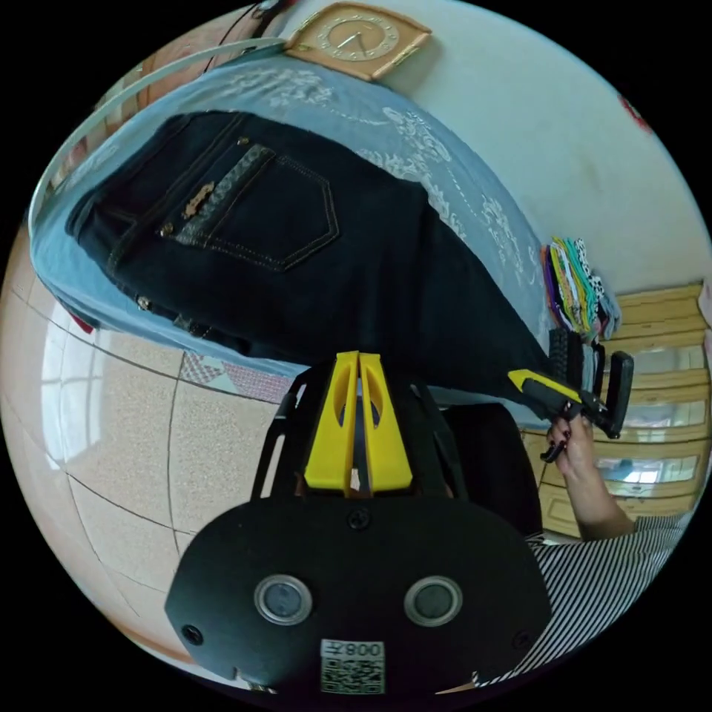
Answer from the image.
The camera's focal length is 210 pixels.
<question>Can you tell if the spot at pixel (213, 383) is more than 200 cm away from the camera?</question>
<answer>no</answer>
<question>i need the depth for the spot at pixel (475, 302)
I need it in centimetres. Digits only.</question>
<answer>44.3</answer>
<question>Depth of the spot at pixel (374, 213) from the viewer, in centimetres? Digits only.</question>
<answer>30.8</answer>
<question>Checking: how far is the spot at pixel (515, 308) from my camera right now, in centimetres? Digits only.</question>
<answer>65.6</answer>
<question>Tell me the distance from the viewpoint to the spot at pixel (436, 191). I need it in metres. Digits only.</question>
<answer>0.470</answer>
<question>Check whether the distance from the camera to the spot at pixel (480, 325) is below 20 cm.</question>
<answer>no</answer>
